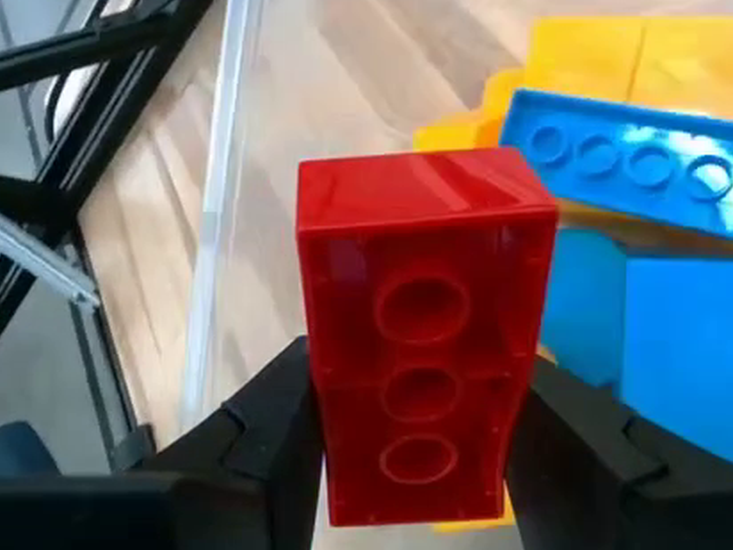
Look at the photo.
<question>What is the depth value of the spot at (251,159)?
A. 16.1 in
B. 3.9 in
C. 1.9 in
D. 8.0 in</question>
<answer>A. 16.1 in</answer>
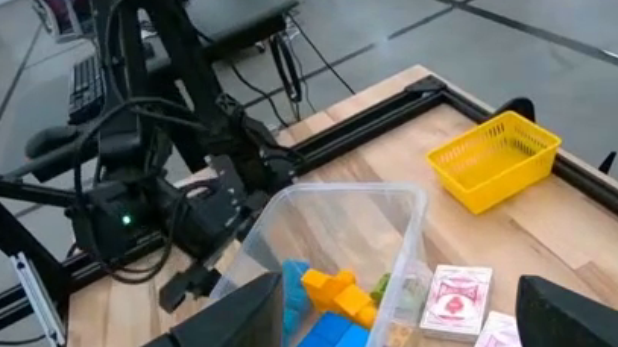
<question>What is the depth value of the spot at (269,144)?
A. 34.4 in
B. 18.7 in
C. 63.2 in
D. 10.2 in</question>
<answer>A. 34.4 in</answer>
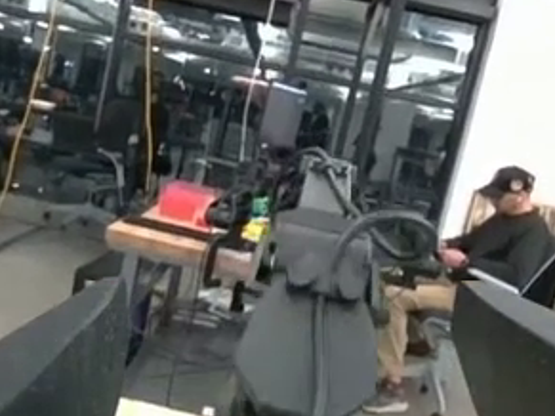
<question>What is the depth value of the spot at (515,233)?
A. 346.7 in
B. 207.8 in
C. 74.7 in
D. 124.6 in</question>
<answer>D. 124.6 in</answer>
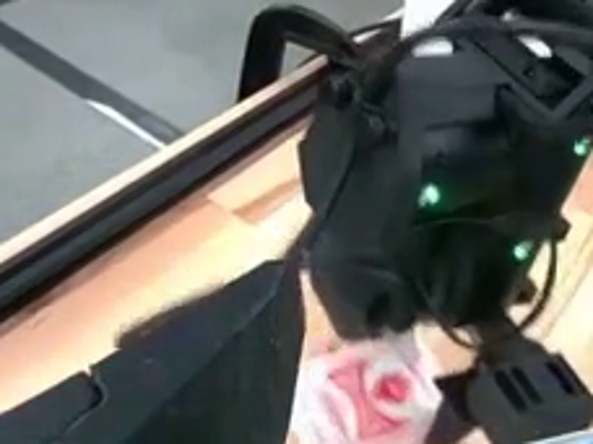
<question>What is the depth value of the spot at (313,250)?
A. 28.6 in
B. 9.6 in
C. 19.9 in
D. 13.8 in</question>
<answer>D. 13.8 in</answer>
